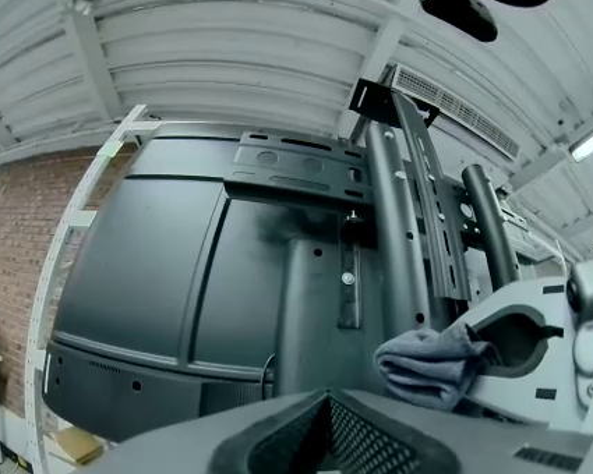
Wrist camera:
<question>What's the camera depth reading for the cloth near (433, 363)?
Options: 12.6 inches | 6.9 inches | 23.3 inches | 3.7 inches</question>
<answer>3.7 inches</answer>
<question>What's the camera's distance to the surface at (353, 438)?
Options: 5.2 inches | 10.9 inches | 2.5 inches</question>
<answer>2.5 inches</answer>
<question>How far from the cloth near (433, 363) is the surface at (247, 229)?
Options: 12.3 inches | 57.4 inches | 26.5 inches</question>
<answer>12.3 inches</answer>
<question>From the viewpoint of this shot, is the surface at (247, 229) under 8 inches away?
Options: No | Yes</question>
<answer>No</answer>
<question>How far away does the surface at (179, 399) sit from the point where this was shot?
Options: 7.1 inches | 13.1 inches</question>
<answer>7.1 inches</answer>
